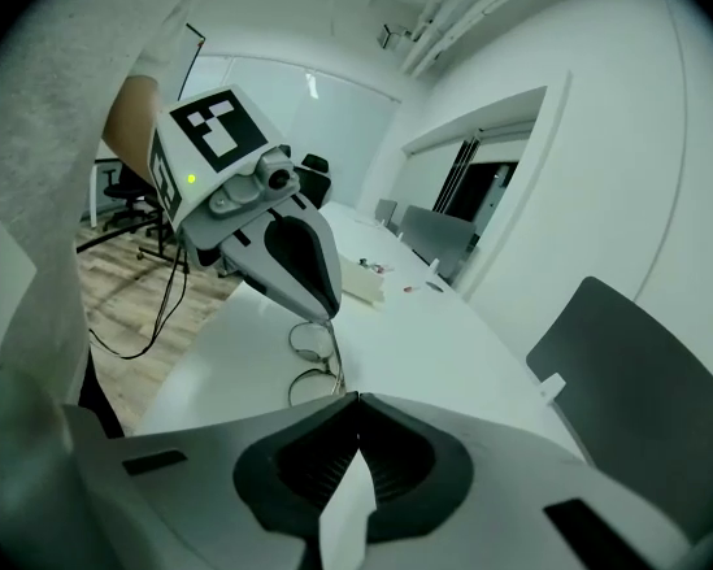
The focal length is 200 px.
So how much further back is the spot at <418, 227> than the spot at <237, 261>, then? about 1000 millimeters
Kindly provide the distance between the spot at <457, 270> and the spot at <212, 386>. about 884 millimeters
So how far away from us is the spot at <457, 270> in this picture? about 797 millimeters
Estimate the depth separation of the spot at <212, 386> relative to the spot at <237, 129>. about 28 millimeters
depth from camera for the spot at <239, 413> about 121 millimeters
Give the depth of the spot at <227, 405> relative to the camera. about 122 millimeters
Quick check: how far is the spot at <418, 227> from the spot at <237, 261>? about 1146 millimeters
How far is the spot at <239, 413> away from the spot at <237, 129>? about 205 millimeters
